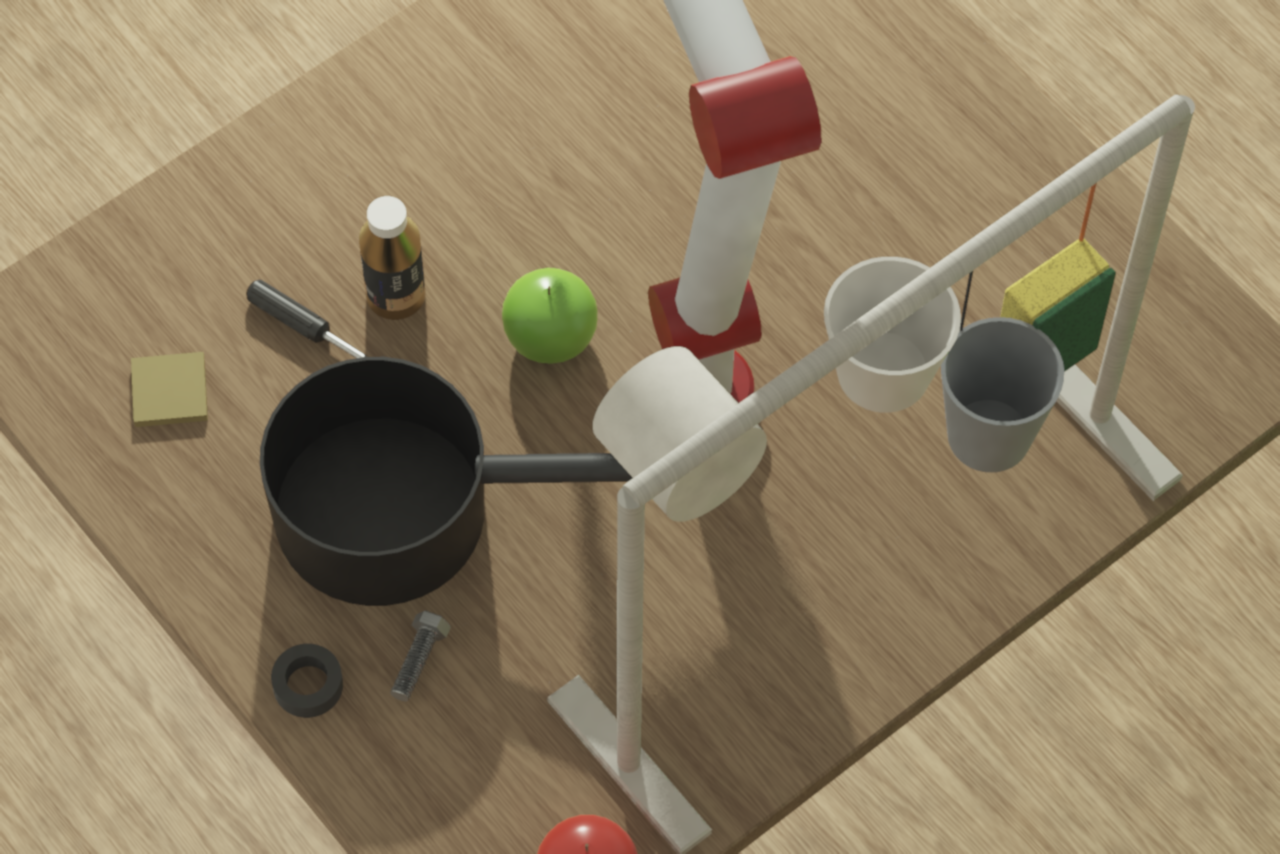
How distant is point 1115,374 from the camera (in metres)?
2.631

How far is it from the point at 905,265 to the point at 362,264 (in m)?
0.583

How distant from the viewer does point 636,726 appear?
2487mm

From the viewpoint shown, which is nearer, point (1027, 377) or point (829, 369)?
point (829, 369)

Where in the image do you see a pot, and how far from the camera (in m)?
(389, 479), 2.684 m

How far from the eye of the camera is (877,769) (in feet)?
11.778

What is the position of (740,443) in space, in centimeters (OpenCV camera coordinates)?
(6.5, 1.1, 222.8)

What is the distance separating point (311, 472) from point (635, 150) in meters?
0.395

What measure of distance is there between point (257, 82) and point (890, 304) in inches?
74.25

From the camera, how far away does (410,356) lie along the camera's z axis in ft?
8.989

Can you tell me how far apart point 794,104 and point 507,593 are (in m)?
0.590

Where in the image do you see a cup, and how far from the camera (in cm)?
(998, 391), 241.9 cm

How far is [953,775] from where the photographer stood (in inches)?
141.23

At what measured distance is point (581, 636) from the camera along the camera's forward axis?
2.626 meters

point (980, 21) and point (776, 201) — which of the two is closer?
point (776, 201)

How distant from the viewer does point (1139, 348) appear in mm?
2747

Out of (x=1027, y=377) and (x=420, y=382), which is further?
(x=420, y=382)

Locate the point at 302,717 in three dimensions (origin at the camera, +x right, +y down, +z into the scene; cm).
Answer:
(-25.6, 22.0, 259.3)

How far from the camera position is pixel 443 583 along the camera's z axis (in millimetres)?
2644
